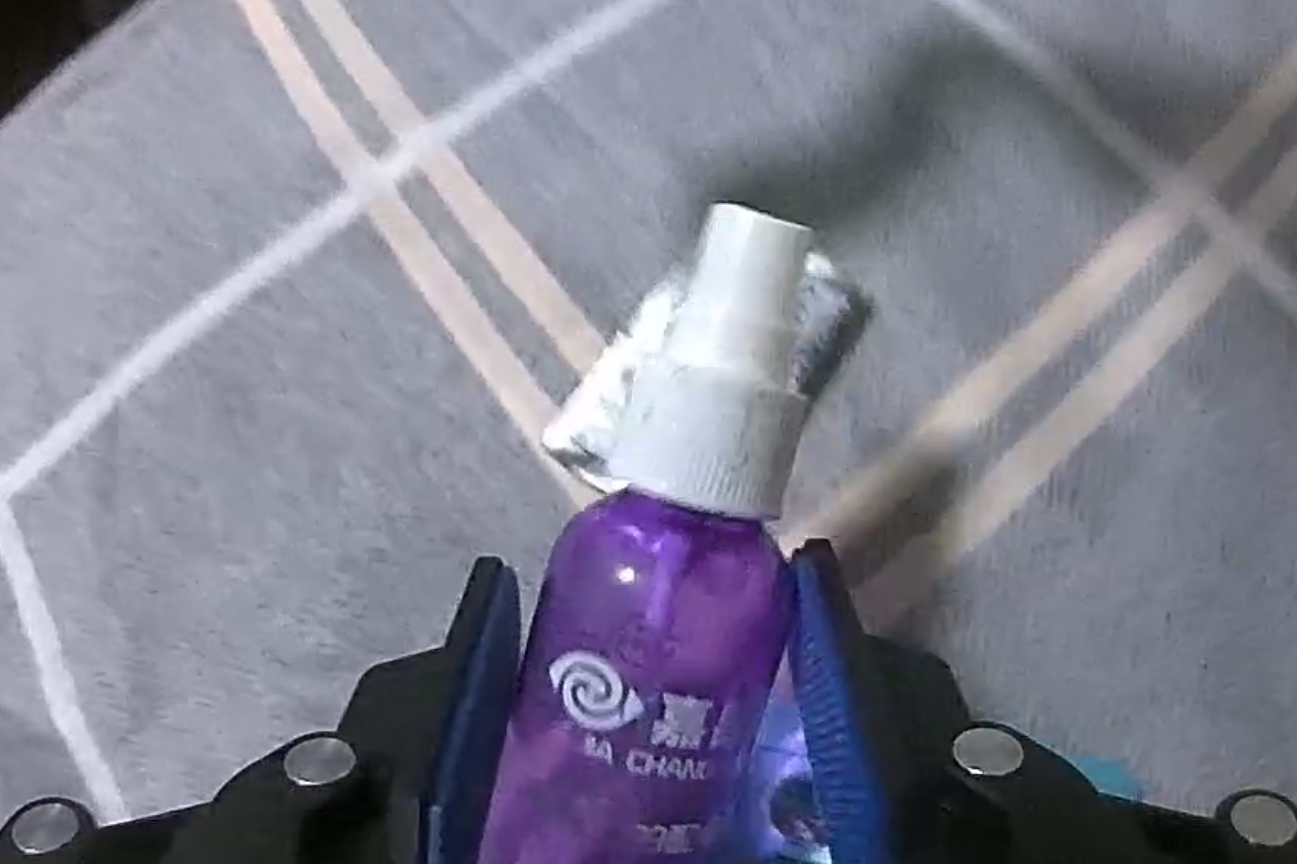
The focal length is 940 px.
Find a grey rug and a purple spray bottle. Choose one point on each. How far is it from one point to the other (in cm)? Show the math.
Grey rug: at (1271, 417), depth ≈ 15.2 cm
Purple spray bottle: at (661, 617), depth ≈ 10.2 cm
Gap in the image plane ≈ 11.8 cm
Depth gap = 15.2 − 10.2 = 5.0 cm
Straight-line distance = √(gap in the image plane² + depth gap²) = √(11.8² + 5.0²) = 12.8 cm
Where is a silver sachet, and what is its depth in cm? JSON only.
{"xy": [830, 307], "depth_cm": 16.7}
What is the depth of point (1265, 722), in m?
0.13
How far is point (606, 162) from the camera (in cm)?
19.1
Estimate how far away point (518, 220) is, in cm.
18.8
